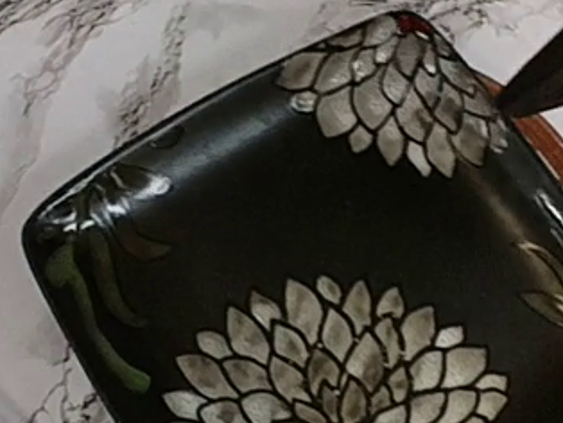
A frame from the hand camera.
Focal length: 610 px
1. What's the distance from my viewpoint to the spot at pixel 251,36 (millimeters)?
302 millimeters from the camera.
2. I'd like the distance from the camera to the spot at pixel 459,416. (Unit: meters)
I'd say 0.218 meters.
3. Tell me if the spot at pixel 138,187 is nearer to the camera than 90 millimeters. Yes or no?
No
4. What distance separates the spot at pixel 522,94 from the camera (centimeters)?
Roughly 16.0 centimeters from the viewpoint.
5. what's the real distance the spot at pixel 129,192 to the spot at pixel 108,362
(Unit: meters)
I get 0.063 meters.
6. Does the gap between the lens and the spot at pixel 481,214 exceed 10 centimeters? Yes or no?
Yes
